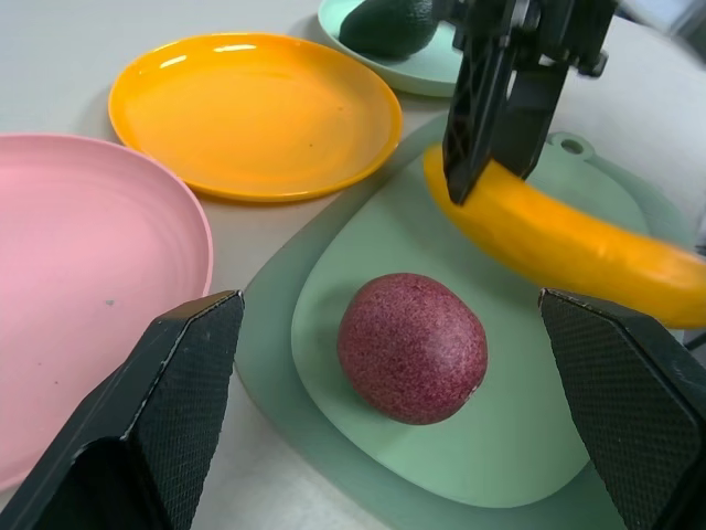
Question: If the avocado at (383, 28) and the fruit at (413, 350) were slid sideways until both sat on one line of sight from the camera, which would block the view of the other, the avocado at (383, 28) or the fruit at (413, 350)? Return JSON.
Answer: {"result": "the fruit"}

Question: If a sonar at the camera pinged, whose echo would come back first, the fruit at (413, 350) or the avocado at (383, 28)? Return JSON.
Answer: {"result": "the fruit"}

